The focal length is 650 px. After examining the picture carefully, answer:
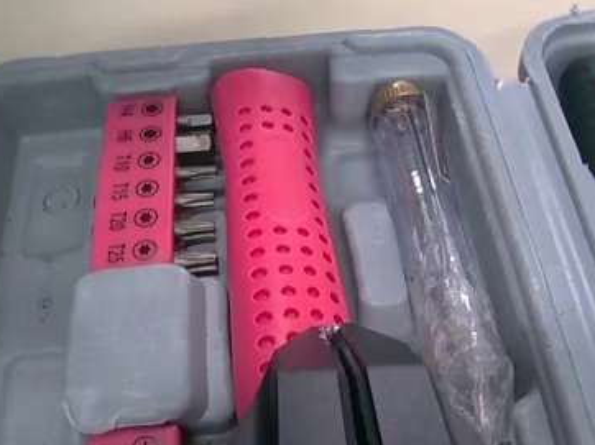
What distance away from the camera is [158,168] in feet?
0.445

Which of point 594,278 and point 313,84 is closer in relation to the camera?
point 594,278

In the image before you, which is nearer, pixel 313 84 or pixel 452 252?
pixel 452 252

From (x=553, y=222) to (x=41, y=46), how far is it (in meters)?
0.151

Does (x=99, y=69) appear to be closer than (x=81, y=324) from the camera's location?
No

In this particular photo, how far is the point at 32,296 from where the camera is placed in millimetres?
132

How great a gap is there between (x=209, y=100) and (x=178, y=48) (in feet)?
0.045

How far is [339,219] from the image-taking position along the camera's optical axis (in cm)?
14.1

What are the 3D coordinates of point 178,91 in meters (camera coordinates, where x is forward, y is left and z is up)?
(0.149, 0.028, 0.030)

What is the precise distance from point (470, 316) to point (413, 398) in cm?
4.7

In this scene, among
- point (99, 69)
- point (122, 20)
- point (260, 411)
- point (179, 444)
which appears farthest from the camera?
point (122, 20)

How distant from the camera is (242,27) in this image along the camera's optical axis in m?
0.195

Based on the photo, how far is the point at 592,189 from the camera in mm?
129

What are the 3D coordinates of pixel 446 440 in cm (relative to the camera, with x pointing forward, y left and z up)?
(6.5, -1.5, -2.3)

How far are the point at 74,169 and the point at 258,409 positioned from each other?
3.80 inches

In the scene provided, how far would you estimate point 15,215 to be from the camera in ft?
0.477

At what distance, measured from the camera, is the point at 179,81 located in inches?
5.86

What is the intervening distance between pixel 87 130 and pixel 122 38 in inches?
1.90

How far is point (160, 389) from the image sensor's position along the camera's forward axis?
104mm

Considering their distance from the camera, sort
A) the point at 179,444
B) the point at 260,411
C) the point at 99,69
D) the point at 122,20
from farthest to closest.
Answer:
the point at 122,20 > the point at 99,69 > the point at 179,444 > the point at 260,411

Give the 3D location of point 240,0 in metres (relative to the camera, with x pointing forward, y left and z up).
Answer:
(0.204, 0.018, 0.068)

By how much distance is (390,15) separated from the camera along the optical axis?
0.653 feet

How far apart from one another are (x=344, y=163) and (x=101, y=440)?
82 mm
